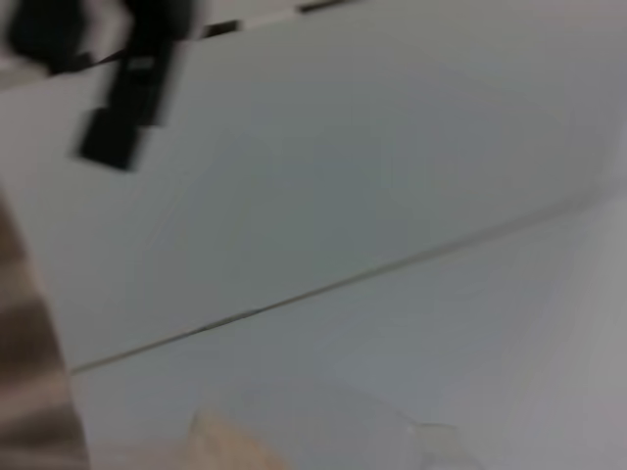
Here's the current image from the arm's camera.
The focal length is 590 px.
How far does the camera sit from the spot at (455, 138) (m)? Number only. 0.520
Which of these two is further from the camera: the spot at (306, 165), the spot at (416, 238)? spot at (416, 238)
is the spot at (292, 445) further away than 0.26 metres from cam Yes.
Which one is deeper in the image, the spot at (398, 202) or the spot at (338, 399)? spot at (398, 202)
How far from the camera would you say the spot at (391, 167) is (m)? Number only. 0.512
